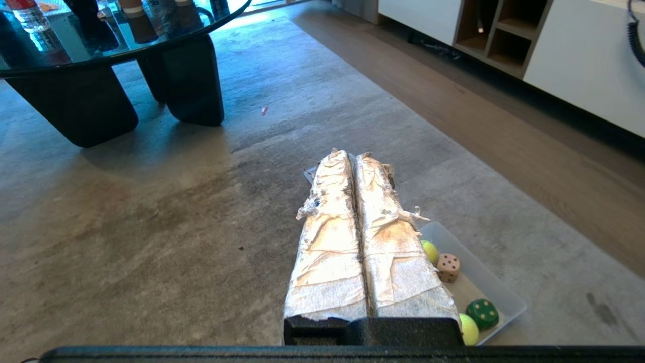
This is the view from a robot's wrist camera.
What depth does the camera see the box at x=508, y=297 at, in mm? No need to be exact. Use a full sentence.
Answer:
The z-distance from the camera to the box at x=508, y=297 is 685 millimeters.
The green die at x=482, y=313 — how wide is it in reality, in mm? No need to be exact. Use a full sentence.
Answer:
The real width of the green die at x=482, y=313 is roughly 55 millimeters.
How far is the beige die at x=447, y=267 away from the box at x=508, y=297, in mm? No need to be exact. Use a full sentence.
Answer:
The real-world distance between the beige die at x=447, y=267 and the box at x=508, y=297 is approximately 133 millimeters.
